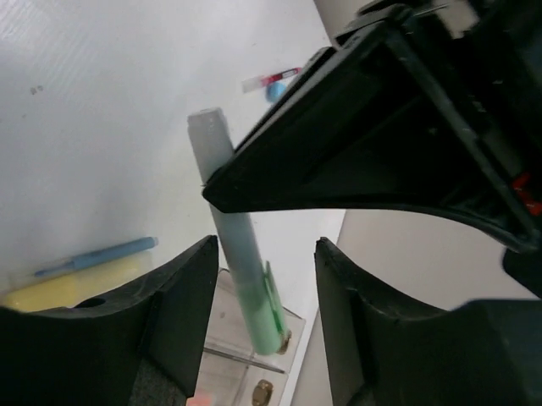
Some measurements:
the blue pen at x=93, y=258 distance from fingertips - 8 in
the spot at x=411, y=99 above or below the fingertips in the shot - Above
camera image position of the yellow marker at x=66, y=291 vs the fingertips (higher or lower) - Lower
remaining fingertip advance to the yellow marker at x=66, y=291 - 1 in
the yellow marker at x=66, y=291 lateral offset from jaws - Left by 6 in
